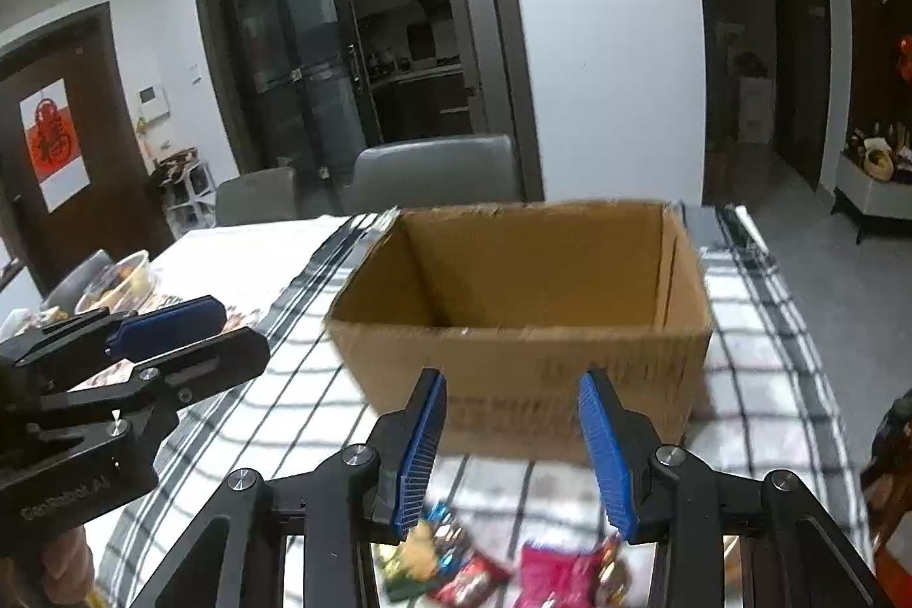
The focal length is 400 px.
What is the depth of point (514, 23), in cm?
114.9
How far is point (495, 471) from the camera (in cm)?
29.3
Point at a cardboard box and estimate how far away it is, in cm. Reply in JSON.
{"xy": [512, 300], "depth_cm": 38.1}
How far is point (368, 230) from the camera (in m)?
0.701
